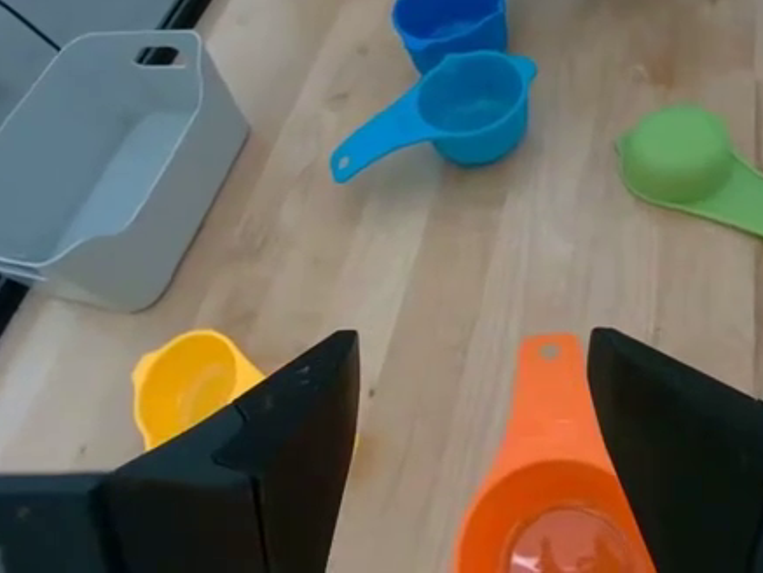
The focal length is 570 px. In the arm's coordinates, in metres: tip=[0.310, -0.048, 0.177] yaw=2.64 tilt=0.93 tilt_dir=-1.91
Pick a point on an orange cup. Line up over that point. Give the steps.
Orange cup: pixel (552, 512)
Spot straight below the gripper: (533, 503)
Error right in the picture: about 0.008 m
Error up in the picture: about -0.001 m
Picture right, in the arm's axes = (cos(yaw), sin(yaw)) = (cos(2.64), sin(2.64)) = (-0.877, 0.481)
Picture up, in the arm's axes = (-sin(yaw), cos(yaw)) = (-0.481, -0.877)
Move = error right * picture right + error up * picture up = 0.008 * (-0.877, 0.481) + (-0.001) * (-0.481, -0.877) = (-0.007, 0.005) m
Goal = tip + move = (0.310, -0.048) + (-0.007, 0.005) = (0.303, -0.043) m
Distance to move = sqrt((-0.007)^2 + 0.005^2) = 0.009 m
Lined up before the move (within 0.02 m)? 0.009 < 0.02, so yes
